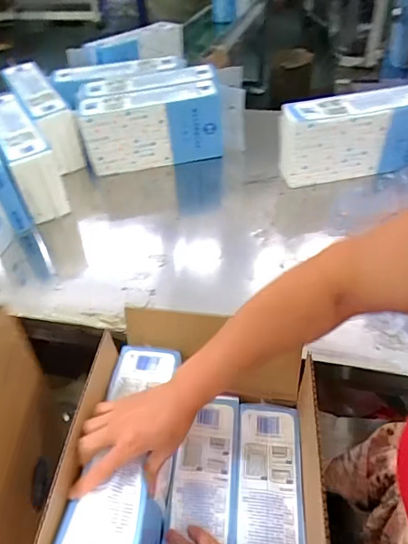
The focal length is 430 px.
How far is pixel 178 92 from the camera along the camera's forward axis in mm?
928

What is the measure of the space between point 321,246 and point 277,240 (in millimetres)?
83

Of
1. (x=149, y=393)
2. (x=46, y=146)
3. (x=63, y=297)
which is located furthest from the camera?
(x=63, y=297)

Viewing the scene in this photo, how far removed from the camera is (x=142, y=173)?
1.002 metres

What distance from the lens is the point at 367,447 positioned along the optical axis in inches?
24.67

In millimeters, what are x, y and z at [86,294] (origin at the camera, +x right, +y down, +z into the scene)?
(-260, 49, 940)

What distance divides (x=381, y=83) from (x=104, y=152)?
215.2 centimetres

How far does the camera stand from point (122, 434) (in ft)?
1.564

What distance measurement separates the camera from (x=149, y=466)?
1.605ft

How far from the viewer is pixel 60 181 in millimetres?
875

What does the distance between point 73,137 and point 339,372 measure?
0.700 m

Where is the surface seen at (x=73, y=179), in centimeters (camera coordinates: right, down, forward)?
(-29.3, -20.8, 95.7)

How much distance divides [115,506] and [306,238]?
1.923 ft

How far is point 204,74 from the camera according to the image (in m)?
0.964

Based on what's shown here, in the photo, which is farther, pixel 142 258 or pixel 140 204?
pixel 140 204

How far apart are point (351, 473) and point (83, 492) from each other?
388 millimetres

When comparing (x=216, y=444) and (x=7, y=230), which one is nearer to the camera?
(x=216, y=444)

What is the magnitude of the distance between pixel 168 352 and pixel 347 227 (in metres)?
0.460

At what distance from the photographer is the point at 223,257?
3.027 ft

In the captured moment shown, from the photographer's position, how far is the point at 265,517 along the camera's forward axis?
52.9cm

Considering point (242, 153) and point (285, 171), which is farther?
point (242, 153)

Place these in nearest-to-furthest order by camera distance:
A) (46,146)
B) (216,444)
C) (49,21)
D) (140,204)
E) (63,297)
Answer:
(216,444), (46,146), (63,297), (140,204), (49,21)

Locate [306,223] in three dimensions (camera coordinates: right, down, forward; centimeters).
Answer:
(20.7, -9.8, 87.7)
